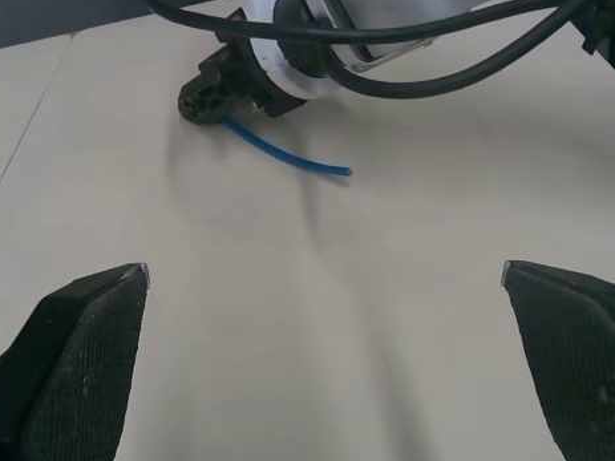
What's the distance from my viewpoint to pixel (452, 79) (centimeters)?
19.3 centimeters.
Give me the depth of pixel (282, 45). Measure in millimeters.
246 millimeters.
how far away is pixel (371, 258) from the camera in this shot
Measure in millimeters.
257 millimeters.
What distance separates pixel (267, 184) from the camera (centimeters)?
30.5 centimeters.
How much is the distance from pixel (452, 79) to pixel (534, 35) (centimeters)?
3.0 centimeters.
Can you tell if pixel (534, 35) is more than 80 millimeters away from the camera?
Yes.
